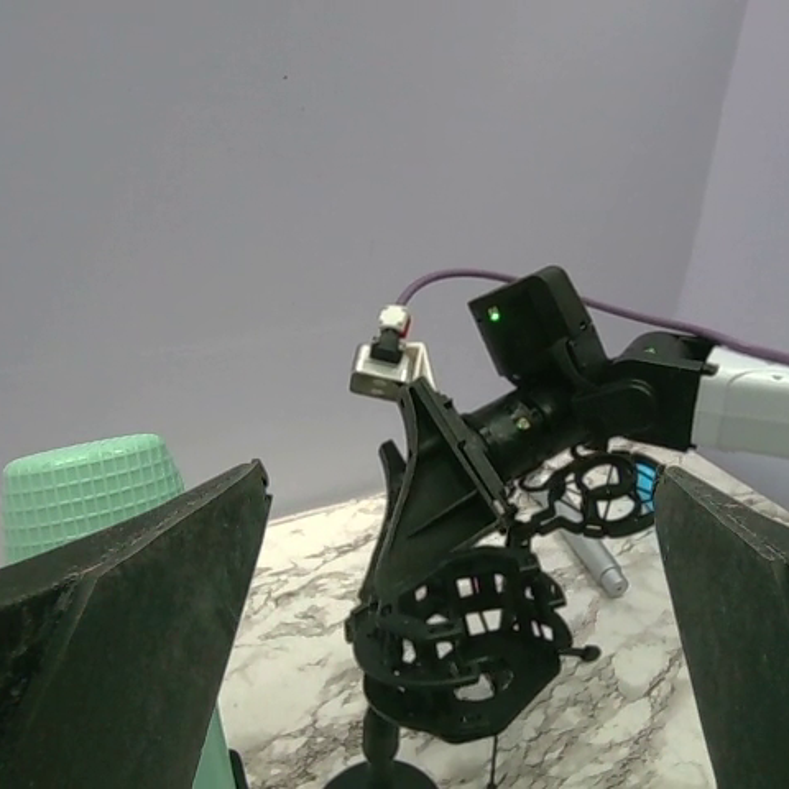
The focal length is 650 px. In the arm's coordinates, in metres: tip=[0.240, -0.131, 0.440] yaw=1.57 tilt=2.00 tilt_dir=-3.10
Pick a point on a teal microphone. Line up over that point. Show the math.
Teal microphone: at (84, 492)
Where the gripper would land: below the picture
Offset right in the picture ≈ -0.090 m
Offset up in the picture ≈ 0.005 m
Picture right, in the arm's axes = (cos(yaw), sin(yaw)) = (cos(1.57), sin(1.57)) = (0.001, 1.000)
Picture up, in the arm's axes = (-sin(yaw), cos(yaw)) = (-1.000, 0.001)
Move = offset right · picture right + offset up · picture up = -0.090 · (0.001, 1.000) + 0.005 · (-1.000, 0.001) = (-0.005, -0.090) m
New position = tip + move = (0.240, -0.131) + (-0.005, -0.090) = (0.235, -0.221) m
Distance to move = √((-0.005)² + (-0.090)²) = 0.090 m
Lined up to begin with (within 0.02 m)? 0.090 ≥ 0.02, so no
